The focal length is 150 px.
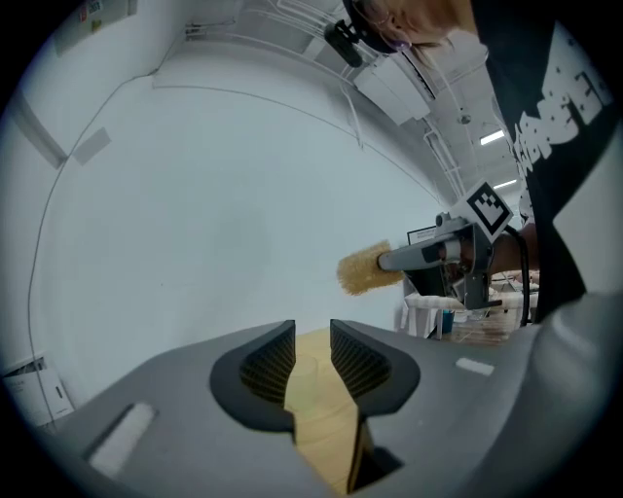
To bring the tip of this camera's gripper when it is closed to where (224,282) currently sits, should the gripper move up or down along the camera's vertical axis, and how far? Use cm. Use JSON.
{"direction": "down", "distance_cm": 7.3}

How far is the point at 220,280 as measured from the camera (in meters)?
0.48

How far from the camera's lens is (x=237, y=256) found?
521mm

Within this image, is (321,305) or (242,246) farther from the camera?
(321,305)

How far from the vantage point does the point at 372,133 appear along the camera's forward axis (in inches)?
51.10

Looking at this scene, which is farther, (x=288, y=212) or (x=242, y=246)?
(x=288, y=212)

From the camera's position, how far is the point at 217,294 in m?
0.46

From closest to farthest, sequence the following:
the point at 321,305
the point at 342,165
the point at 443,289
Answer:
the point at 443,289, the point at 321,305, the point at 342,165

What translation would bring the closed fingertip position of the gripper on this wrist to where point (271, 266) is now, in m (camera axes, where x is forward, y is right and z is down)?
(0.478, -0.175, 0.021)

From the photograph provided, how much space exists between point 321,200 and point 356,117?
1.10 meters

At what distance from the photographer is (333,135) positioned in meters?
0.93

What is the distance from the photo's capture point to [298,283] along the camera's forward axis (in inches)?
25.19

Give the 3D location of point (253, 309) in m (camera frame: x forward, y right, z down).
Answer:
(0.521, -0.226, 0.241)

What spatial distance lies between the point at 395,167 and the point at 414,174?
1.982 ft

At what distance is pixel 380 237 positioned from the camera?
39.38 inches

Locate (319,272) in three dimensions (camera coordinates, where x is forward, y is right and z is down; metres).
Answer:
(0.706, 0.039, 0.122)

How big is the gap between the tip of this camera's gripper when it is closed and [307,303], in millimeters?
576

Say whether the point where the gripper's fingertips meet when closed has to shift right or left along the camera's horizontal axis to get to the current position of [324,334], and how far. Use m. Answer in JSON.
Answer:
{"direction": "right", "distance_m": 0.050}

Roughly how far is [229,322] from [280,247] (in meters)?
0.36

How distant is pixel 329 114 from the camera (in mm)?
977

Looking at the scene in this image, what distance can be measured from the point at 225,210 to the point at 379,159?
1428 millimetres

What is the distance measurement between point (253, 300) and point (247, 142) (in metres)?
0.74

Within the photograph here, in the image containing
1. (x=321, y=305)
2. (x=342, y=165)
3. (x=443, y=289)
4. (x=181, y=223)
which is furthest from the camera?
(x=342, y=165)

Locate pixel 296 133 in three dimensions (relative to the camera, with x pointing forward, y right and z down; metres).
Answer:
(0.763, -0.094, -0.705)

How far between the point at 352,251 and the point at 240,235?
1.977ft

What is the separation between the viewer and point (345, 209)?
2.810 feet
